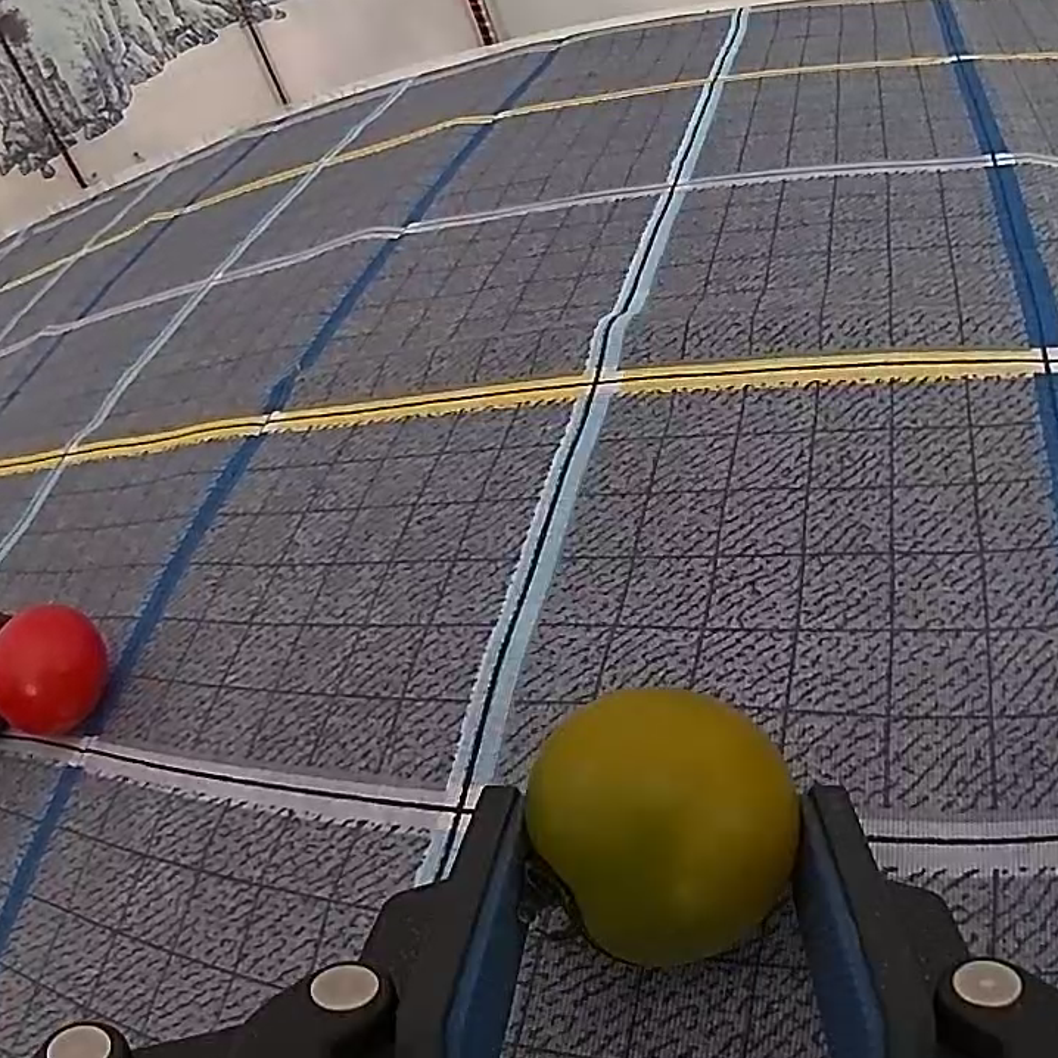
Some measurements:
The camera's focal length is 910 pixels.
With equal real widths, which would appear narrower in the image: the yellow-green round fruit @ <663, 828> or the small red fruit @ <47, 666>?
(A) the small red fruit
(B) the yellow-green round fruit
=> A
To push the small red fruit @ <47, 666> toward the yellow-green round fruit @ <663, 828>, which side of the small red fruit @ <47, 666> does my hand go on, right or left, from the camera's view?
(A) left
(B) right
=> A
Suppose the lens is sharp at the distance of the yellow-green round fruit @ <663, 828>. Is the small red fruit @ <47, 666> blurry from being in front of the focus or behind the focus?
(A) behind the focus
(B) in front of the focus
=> A
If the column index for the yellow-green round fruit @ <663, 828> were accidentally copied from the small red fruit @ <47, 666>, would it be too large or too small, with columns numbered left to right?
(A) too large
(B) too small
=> B
